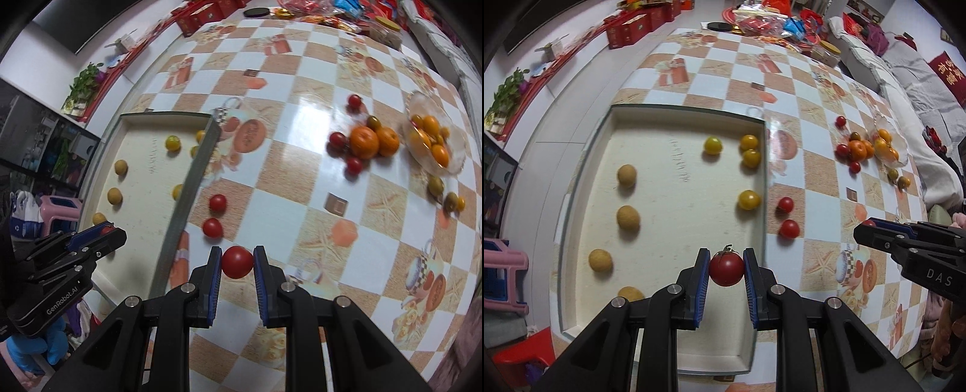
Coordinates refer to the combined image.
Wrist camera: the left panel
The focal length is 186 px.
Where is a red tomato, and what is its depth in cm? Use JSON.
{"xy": [237, 261], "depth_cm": 10.8}
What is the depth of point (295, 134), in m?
0.208
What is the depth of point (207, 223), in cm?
19.8
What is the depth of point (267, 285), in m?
0.077
